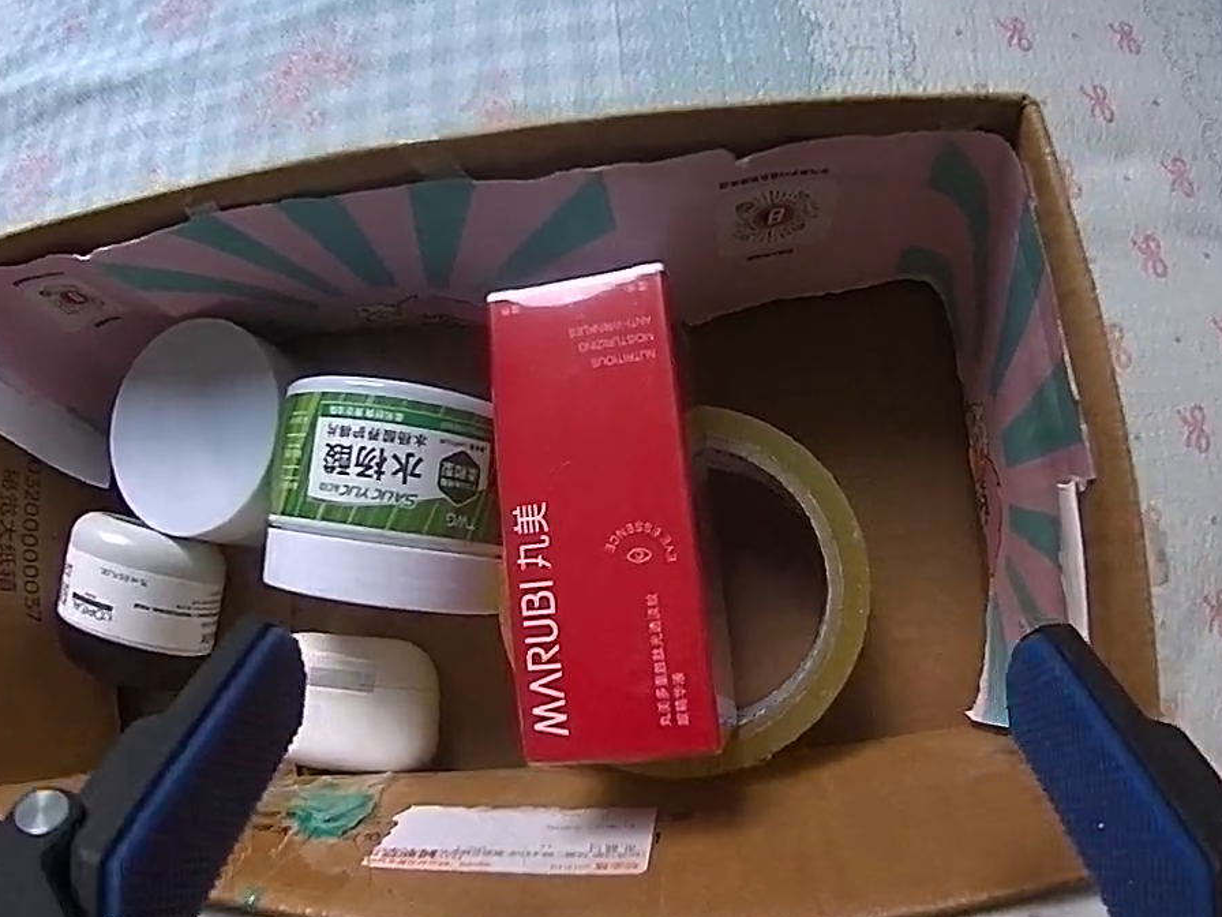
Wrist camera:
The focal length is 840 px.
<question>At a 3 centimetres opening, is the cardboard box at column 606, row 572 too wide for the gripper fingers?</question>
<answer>yes</answer>
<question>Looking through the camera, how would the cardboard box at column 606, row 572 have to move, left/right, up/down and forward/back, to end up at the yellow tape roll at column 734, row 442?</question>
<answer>right 3.0 centimetres, up 2.4 centimetres, forward 4.4 centimetres</answer>
